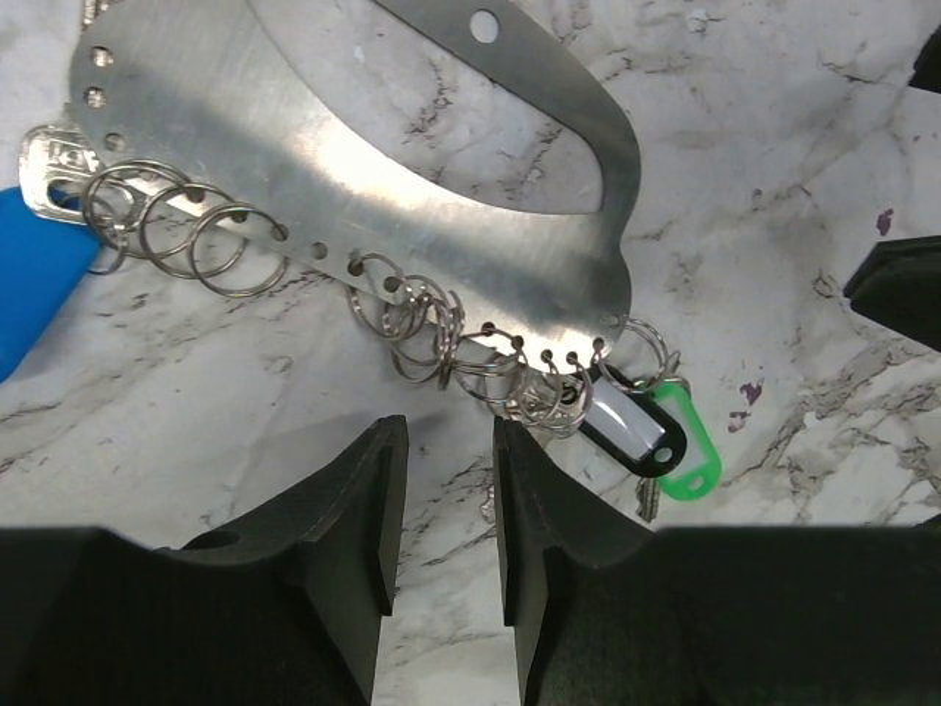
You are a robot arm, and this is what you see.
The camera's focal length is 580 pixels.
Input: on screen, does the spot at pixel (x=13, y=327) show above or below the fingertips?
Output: above
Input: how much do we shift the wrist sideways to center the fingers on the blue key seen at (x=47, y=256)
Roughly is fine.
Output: 9 cm to the left
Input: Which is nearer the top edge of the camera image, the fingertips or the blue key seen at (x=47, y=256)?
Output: the blue key seen at (x=47, y=256)
